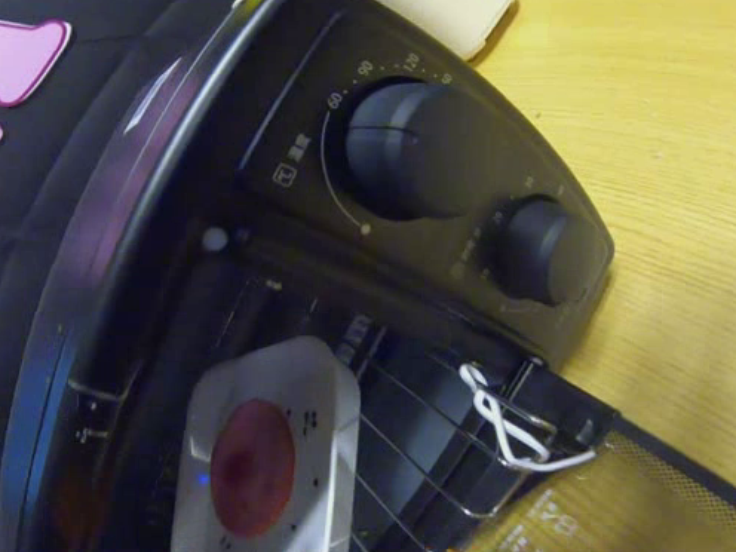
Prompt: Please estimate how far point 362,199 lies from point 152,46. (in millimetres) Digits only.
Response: 651

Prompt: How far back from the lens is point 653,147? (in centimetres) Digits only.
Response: 21.8

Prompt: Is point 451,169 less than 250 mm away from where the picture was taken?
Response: yes

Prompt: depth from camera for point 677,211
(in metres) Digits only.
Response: 0.199

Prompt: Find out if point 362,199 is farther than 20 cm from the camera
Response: no

